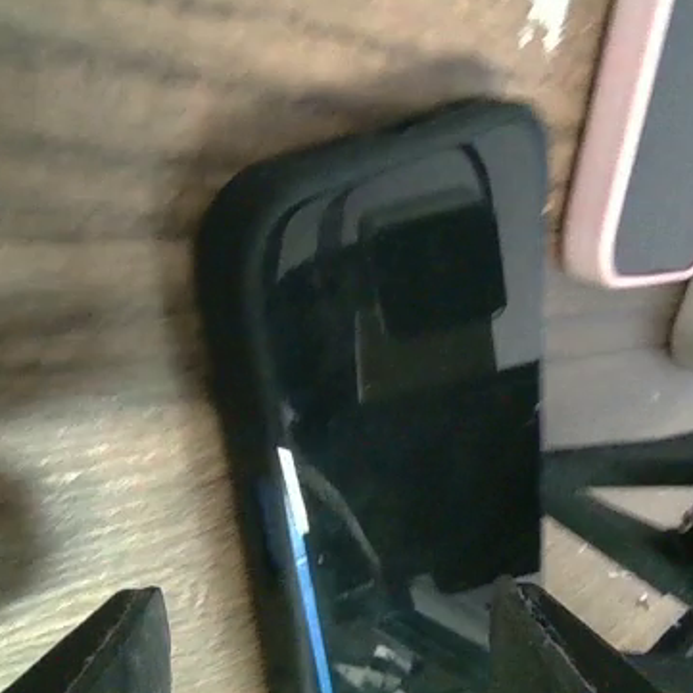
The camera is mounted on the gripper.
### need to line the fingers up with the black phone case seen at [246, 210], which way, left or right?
Left.

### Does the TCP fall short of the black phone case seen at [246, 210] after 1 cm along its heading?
Yes.

